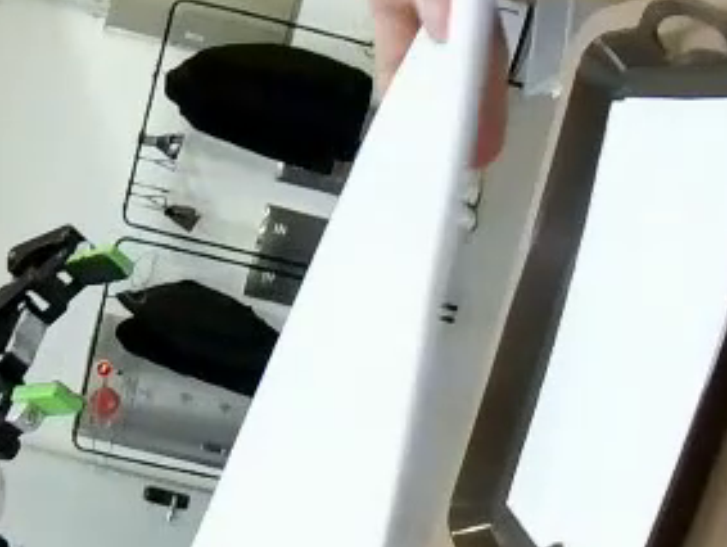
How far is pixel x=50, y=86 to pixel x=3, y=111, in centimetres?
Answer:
roughly 24.6 centimetres
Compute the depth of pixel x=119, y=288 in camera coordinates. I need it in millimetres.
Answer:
roughly 4161 millimetres
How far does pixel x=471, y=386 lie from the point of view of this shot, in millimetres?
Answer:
roughly 3616 millimetres
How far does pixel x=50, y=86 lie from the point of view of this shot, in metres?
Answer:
roughly 3.966 metres
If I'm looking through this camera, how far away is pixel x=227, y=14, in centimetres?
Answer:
roughly 401.0 centimetres
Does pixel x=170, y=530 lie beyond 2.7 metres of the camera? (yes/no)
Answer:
yes
